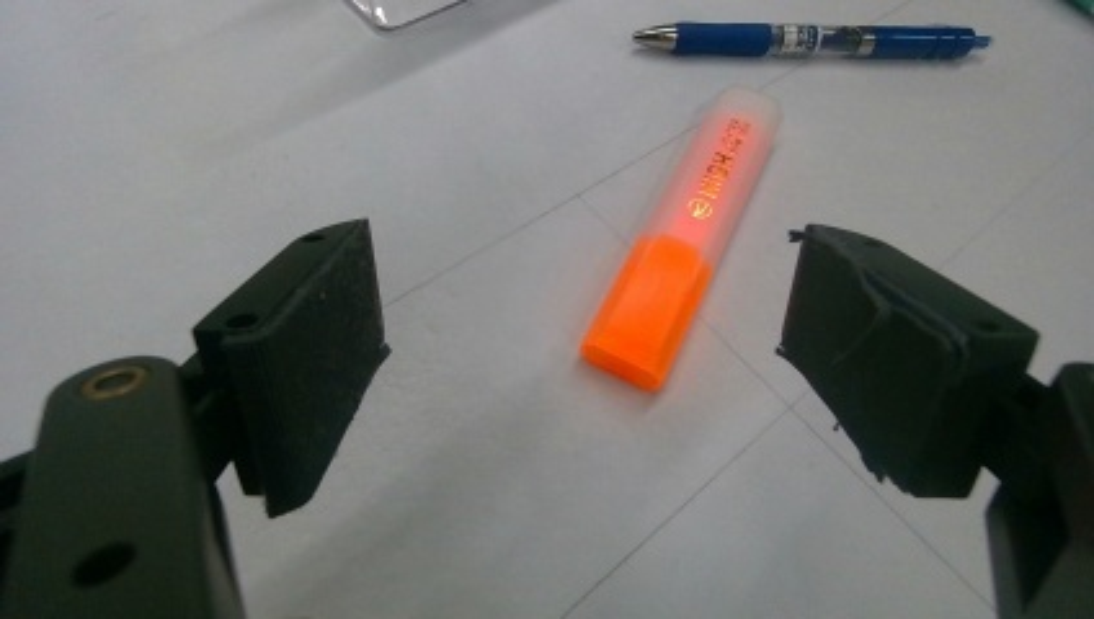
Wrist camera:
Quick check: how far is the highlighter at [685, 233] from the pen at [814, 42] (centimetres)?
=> 12.4 centimetres or so.
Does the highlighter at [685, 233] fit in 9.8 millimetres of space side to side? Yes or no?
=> No
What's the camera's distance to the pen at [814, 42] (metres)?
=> 0.224 metres from the camera.
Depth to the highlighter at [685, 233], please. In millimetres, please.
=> The highlighter at [685, 233] sits about 164 millimetres away.
